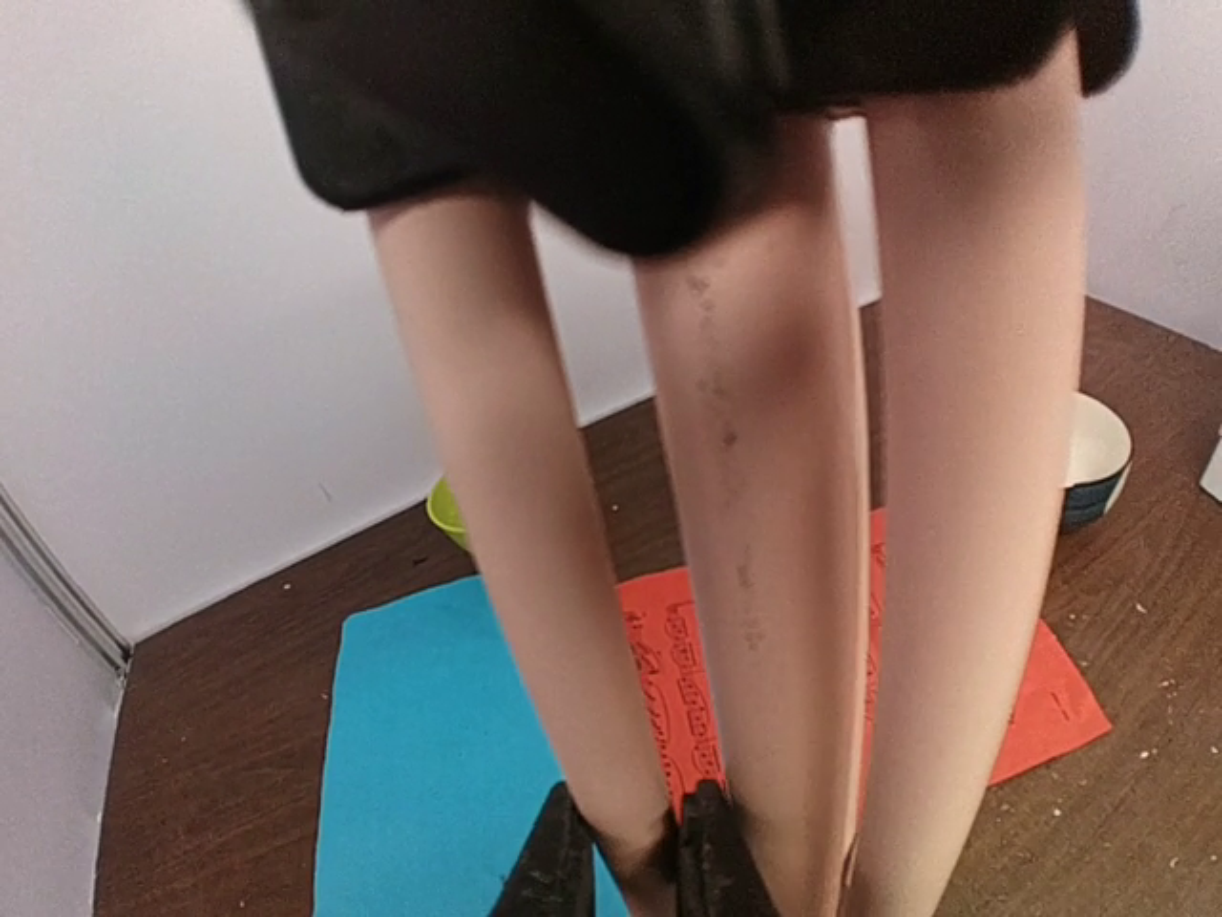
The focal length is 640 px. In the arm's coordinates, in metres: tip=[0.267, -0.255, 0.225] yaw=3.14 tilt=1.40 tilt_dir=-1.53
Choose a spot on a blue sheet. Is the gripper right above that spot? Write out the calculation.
Blue sheet: pixel (440, 774)
Where the gripper would land: (634, 810)
Gap right in the image: about -0.165 m
Gap up in the image: about 0.135 m
Image right, in the arm's axes = (cos(yaw), sin(yaw)) = (cos(3.14), sin(3.14)) = (-1.000, 0.002)
Image up, in the arm's axes = (-sin(yaw), cos(yaw)) = (-0.002, -1.000)
Move = gap right * image right + gap up * image up = -0.165 * (-1.000, 0.002) + 0.135 * (-0.002, -1.000) = (0.165, -0.135) m
Goal = tip + move = (0.267, -0.255) + (0.165, -0.135) = (0.432, -0.390) m
Length of the move = sqrt(0.165^2 + (-0.135)^2) = 0.213 m
Lined up (within 0.02 m)? 0.213 >= 0.02, so no
